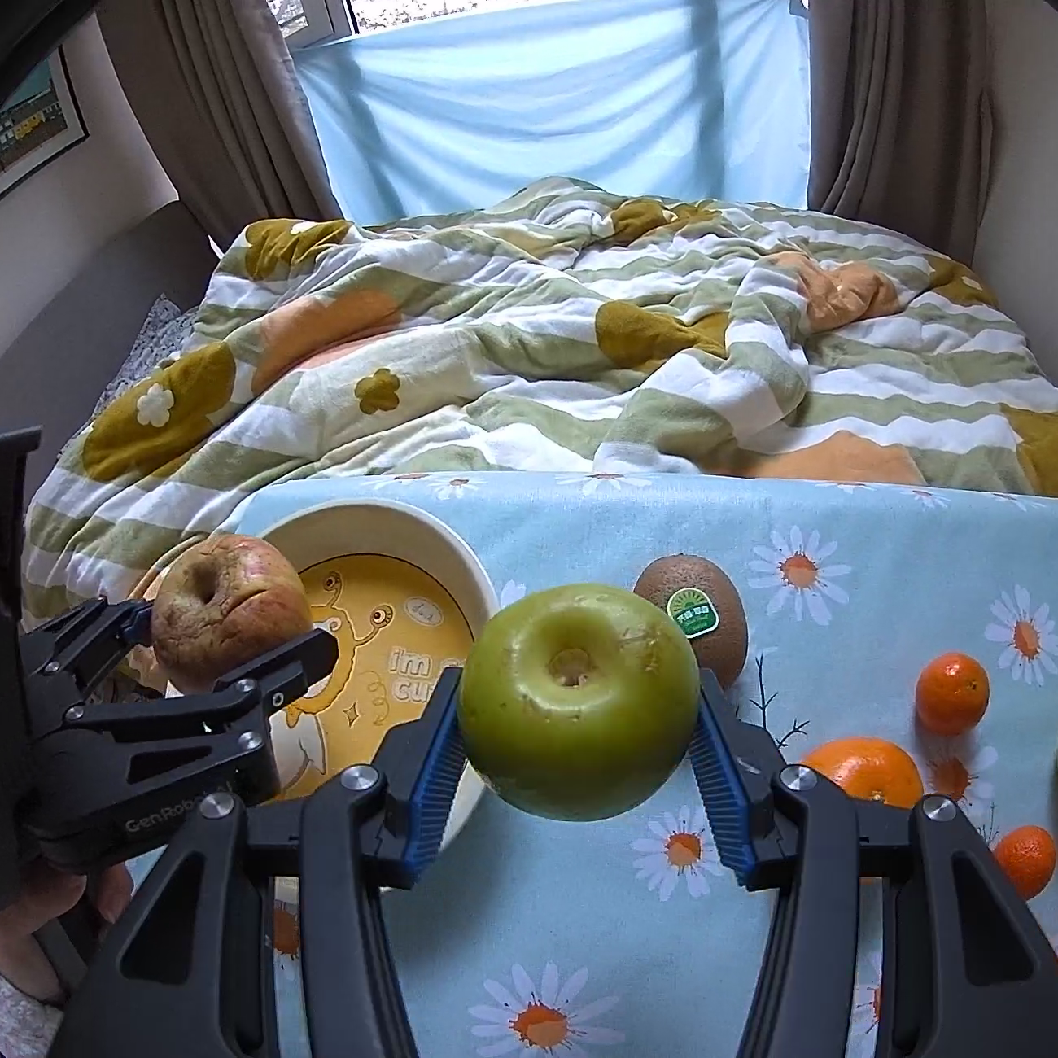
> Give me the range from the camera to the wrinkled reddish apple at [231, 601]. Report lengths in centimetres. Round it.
Somewhere near 14cm.
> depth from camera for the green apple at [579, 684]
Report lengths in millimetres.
About 88mm from the camera.
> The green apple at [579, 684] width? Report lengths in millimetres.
46mm
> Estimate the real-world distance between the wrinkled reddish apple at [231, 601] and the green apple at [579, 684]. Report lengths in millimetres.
Close to 130mm.
